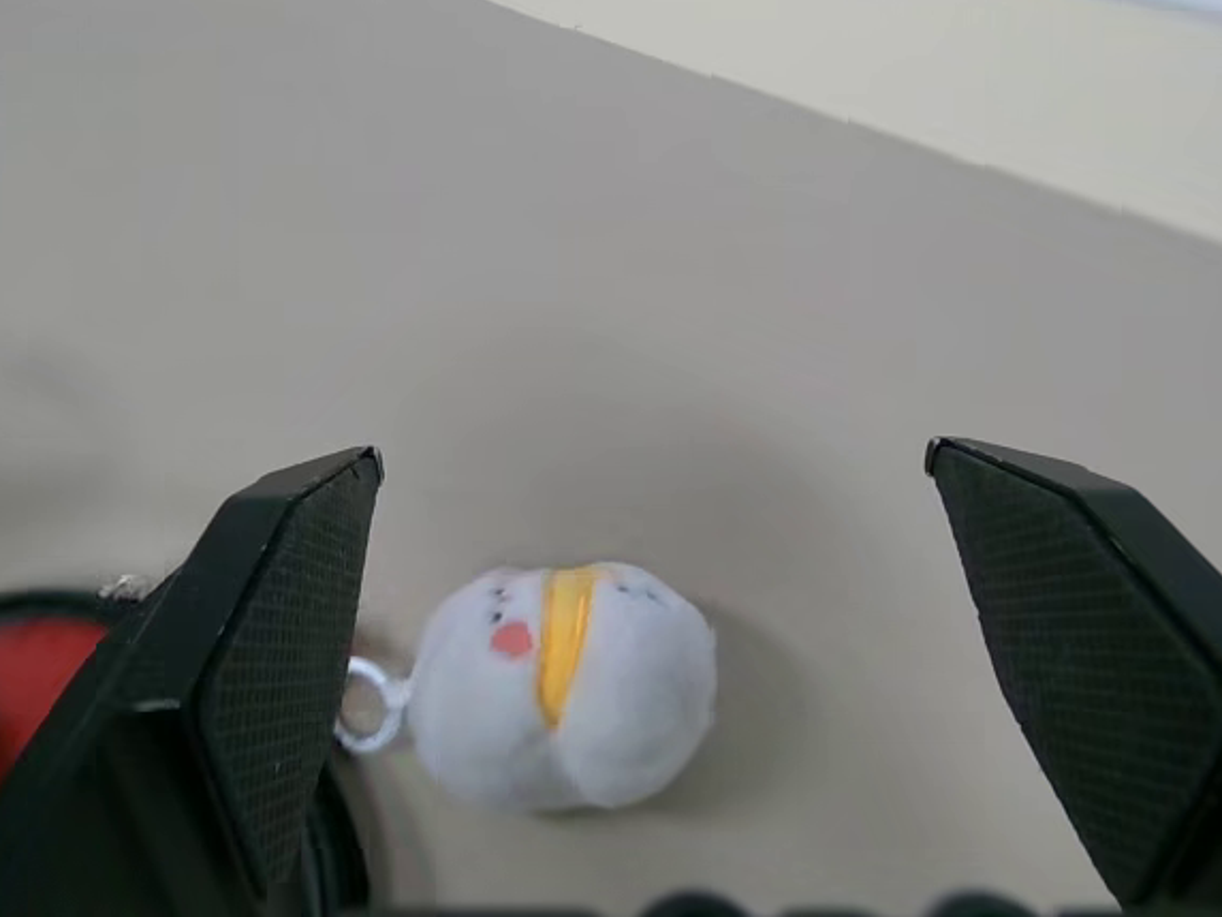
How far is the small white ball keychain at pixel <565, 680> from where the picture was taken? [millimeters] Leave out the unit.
165
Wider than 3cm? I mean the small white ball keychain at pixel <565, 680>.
Yes.
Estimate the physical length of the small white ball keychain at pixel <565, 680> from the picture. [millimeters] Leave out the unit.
76
